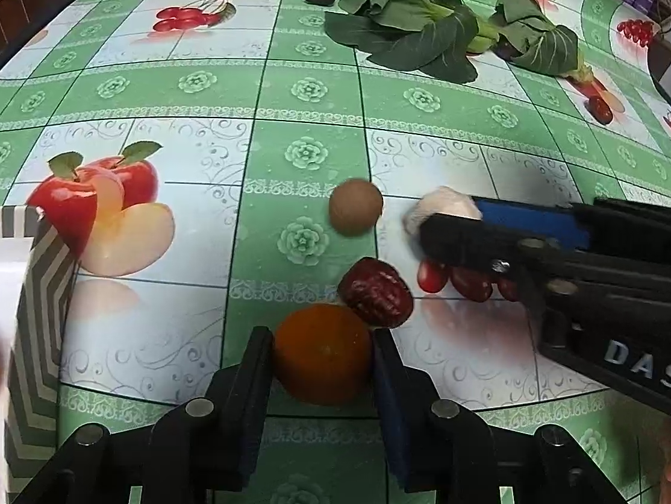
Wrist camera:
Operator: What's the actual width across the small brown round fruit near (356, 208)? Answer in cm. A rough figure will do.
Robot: Looks like 2 cm.
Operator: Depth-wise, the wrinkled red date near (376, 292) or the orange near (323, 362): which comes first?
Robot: Pretty sure it's the orange.
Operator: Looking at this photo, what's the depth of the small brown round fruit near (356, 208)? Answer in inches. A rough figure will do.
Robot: It's about 6 in away.
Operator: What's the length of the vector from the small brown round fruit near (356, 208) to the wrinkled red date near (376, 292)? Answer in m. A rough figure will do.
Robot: About 0.04 m.
